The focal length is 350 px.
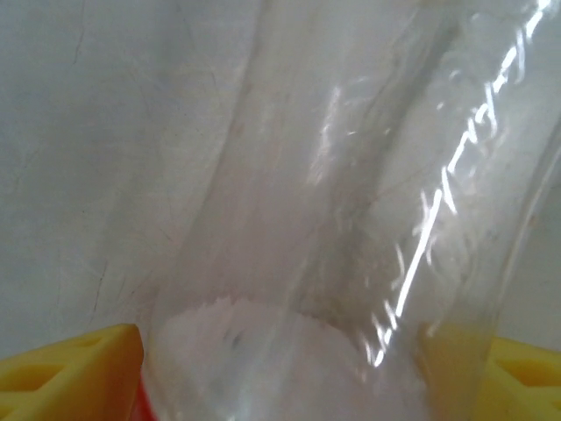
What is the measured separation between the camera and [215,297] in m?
0.100

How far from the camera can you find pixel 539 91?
0.089 metres

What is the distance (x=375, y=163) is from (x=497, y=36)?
0.044m

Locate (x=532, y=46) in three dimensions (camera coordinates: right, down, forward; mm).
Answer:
(66, -42, 87)

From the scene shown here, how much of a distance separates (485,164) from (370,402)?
7.5 centimetres

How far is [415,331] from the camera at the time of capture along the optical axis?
0.328 feet

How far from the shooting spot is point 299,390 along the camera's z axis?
9.8cm

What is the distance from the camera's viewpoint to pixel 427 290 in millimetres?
99

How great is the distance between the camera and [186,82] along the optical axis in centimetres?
9.1

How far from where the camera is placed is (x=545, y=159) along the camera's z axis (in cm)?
9.3

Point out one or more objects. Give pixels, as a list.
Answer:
- clear bottle (351, 175)

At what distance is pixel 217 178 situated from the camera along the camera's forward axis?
0.096 metres

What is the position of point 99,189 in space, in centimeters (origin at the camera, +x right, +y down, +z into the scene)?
(-5.0, -0.6, 9.8)

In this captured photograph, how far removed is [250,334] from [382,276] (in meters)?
0.041

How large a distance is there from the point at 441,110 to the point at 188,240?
7.8 centimetres
